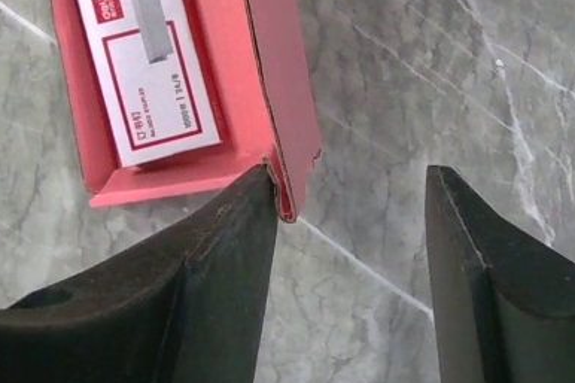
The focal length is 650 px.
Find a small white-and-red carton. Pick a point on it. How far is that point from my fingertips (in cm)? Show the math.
Where the fingertips would meet: pixel (351, 182), depth ≈ 14.9 cm
Small white-and-red carton: pixel (139, 23), depth ≈ 23.5 cm
Forward = object depth - fingertip depth = 23.5 - 14.9 = 8.6 cm
Right of the fingertips ≈ -8.1 cm
Down from the fingertips ≈ -4.7 cm
Distance = sqrt(forward^2 + right^2 + down^2) = sqrt(8.6^2 + (-8.1)^2 + (-4.7)^2) = 12.7 cm
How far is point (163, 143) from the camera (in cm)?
23.7
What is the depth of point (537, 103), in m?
0.27
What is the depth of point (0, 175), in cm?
25.1
